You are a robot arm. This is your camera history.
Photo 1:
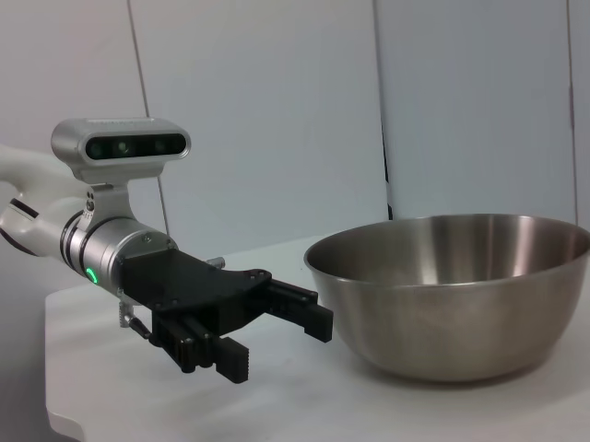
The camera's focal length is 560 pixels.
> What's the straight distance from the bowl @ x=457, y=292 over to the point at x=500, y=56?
48.1 cm
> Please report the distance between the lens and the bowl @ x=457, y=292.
35.6 cm
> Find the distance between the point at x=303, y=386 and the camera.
42.8 cm
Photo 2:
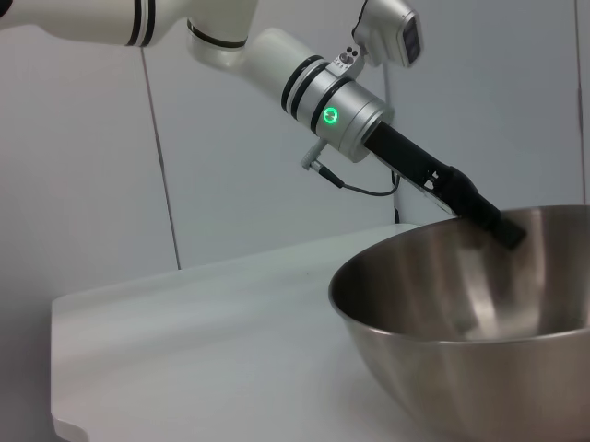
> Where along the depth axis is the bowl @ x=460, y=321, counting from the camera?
45.2 cm
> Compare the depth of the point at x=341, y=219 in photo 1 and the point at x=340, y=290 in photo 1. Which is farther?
the point at x=341, y=219 in photo 1
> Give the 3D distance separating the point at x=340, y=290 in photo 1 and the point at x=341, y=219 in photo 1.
58.8 cm
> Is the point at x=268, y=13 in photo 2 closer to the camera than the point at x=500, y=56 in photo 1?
no
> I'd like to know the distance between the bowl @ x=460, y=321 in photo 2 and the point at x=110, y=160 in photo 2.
56.7 cm
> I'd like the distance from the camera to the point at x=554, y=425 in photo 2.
28.8 cm
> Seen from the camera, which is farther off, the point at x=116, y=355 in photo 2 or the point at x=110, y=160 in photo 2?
the point at x=110, y=160 in photo 2
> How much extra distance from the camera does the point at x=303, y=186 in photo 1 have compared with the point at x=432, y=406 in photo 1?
56.4 cm
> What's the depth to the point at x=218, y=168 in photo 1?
87.9 cm
